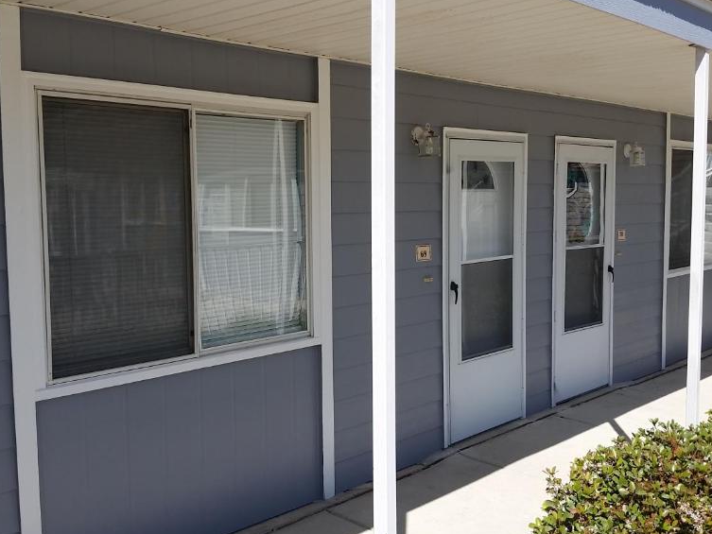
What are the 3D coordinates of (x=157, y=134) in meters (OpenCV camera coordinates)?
(-0.89, -0.59, 3.33)

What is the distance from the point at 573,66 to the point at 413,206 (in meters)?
1.23

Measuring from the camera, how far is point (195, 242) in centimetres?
348

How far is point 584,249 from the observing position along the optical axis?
20.1ft

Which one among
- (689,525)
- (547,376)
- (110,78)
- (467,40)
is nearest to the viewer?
(689,525)

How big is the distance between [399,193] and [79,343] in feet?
6.87

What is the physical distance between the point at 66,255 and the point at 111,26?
0.97 meters

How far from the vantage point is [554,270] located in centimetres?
572

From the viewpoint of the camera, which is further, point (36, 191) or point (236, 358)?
point (236, 358)

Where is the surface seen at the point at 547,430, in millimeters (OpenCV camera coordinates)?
(1305, 1120, 5223)

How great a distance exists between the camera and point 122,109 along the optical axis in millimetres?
3208

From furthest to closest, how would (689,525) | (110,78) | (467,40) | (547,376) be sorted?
1. (547,376)
2. (467,40)
3. (110,78)
4. (689,525)

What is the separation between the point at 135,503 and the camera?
3.28 metres

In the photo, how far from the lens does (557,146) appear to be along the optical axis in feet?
18.5

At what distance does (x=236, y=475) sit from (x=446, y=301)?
5.95 feet

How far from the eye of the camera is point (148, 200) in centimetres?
331

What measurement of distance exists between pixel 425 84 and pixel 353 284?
133cm

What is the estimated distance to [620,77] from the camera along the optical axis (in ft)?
16.1

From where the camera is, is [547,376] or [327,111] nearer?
[327,111]

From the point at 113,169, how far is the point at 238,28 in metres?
0.82

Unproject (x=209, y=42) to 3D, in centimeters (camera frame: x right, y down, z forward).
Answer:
(-68, -104, 346)

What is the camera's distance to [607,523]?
8.05 feet

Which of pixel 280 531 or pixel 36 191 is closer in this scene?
pixel 36 191
